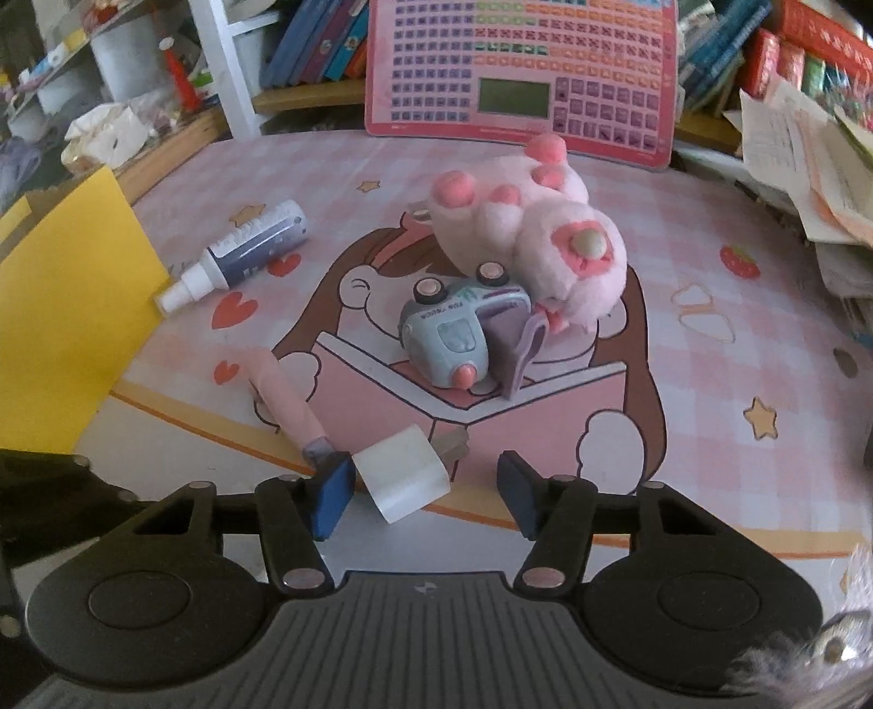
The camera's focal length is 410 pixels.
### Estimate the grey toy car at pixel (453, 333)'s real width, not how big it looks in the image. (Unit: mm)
roughly 65 mm

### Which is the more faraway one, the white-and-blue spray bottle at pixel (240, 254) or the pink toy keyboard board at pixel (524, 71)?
the pink toy keyboard board

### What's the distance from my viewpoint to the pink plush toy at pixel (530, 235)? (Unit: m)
roughly 0.170 m

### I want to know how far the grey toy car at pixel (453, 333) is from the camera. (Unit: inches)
roughly 6.6 in

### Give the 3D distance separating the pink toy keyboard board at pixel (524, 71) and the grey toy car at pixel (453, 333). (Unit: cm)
roughly 31.3 cm

